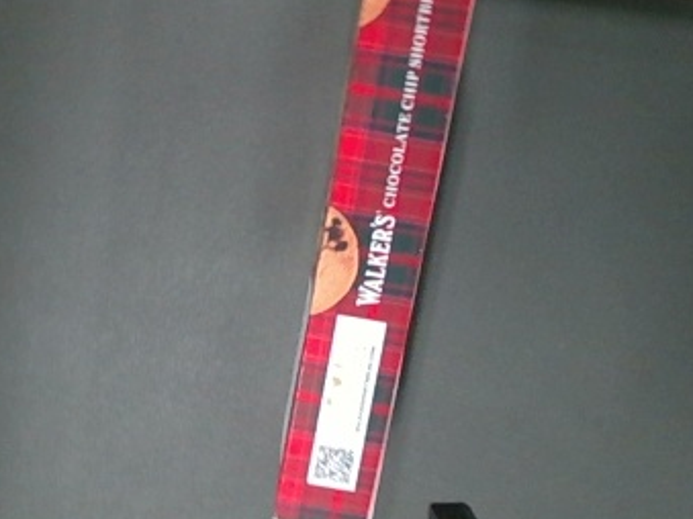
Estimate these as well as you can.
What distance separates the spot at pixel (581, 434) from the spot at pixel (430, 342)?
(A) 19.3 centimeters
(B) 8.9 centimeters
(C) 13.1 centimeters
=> B
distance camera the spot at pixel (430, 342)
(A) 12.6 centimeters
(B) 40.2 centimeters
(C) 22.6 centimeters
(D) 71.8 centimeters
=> B
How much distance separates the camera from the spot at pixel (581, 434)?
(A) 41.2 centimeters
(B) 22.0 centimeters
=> A
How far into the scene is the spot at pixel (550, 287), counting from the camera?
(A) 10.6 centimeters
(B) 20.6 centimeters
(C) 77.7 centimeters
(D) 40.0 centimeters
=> D
